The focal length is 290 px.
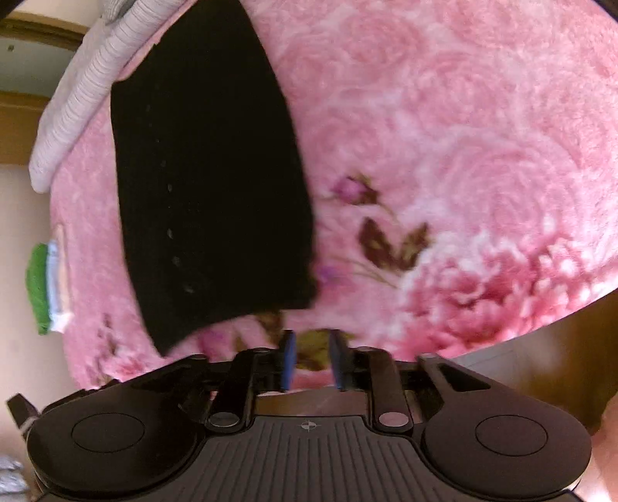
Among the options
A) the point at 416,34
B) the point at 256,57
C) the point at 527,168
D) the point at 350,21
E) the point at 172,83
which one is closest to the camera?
the point at 527,168

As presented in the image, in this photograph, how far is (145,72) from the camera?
0.463 meters

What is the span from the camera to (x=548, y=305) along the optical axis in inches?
7.67

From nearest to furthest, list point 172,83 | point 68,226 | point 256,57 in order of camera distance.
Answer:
point 256,57
point 172,83
point 68,226

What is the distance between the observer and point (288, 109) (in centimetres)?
30.6

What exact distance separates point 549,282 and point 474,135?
0.496 ft

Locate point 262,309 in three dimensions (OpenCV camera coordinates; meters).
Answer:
(-0.052, 0.048, 0.317)

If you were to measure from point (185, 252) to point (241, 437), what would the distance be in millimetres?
358

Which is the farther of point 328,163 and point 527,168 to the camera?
point 328,163

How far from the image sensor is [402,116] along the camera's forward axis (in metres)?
0.248

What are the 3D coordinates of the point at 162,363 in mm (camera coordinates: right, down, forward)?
(-254, 169, 432)

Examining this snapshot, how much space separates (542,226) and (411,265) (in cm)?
13.2

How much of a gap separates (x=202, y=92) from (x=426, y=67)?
32.4 centimetres

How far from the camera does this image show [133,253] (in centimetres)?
45.4

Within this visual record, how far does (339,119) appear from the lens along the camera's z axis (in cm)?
28.0

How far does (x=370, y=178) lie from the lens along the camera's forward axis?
0.870 ft

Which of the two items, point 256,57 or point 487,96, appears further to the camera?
point 256,57

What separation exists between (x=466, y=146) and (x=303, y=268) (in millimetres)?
200

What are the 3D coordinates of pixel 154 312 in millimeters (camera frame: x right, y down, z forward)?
(-256, 76, 423)

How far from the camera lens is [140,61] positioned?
497 millimetres

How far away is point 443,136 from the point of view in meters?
0.229

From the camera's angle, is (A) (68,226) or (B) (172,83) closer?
(B) (172,83)

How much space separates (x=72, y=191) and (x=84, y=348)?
517 millimetres
